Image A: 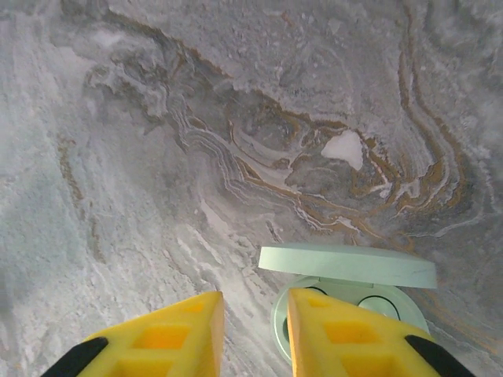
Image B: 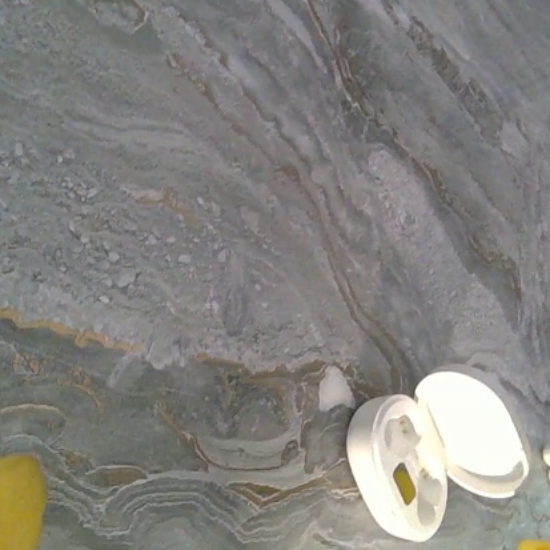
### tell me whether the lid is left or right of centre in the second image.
right

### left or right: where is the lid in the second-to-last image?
right

